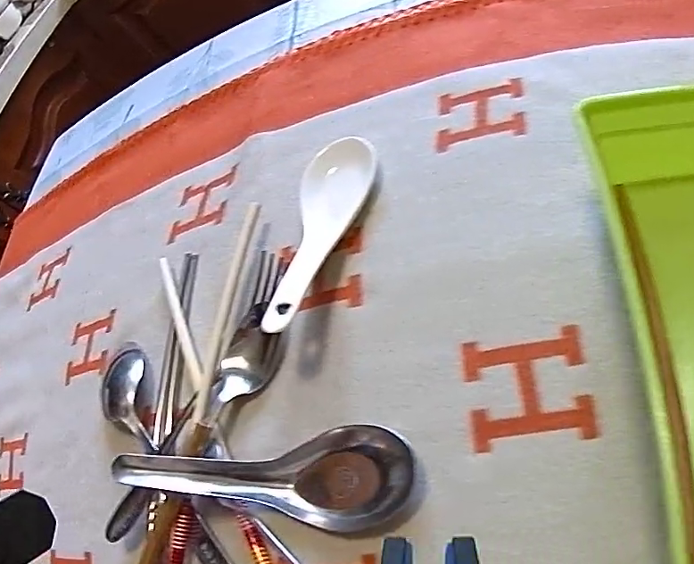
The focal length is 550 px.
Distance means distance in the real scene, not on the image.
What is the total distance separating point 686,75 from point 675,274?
127 mm

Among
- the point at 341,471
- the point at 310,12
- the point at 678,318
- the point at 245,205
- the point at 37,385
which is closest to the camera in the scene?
the point at 678,318

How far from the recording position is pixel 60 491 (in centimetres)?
28.4

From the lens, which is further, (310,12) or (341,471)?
(310,12)

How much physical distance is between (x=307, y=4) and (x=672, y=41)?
0.992ft

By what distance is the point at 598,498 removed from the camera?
0.16 metres

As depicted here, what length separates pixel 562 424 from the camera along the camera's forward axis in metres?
0.18

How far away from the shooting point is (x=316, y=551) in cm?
19.4

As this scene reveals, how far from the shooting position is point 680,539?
0.10m

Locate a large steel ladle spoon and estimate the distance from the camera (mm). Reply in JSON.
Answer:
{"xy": [326, 480], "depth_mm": 204}

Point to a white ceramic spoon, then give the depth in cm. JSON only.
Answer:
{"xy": [326, 208], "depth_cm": 27.0}

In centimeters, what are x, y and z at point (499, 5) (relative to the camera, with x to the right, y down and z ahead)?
(8.9, -18.6, 31.6)

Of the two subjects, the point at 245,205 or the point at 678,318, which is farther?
the point at 245,205

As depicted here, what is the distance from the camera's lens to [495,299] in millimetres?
213

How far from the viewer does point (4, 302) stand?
0.44 m

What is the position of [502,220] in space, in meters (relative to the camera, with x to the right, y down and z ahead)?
(0.066, -0.028, 0.230)

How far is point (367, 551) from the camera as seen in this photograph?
185mm

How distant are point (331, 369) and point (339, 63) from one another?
0.721 ft

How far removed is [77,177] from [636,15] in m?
0.47
